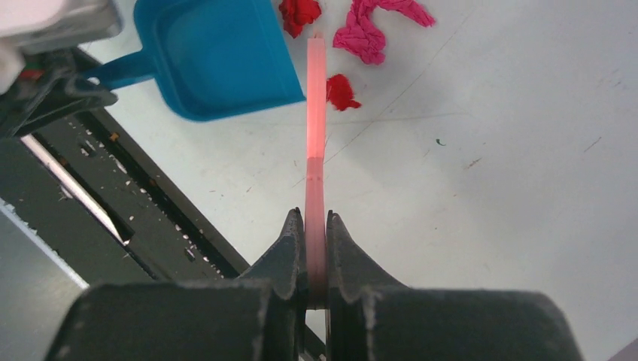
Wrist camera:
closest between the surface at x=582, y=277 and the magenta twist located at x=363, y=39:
magenta twist located at x=363, y=39
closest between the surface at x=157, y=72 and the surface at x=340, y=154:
surface at x=157, y=72
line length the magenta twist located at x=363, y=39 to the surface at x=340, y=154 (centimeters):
12
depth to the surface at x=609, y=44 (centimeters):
35
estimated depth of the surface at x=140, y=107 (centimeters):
34
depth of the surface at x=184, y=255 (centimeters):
36
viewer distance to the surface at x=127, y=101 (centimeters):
33
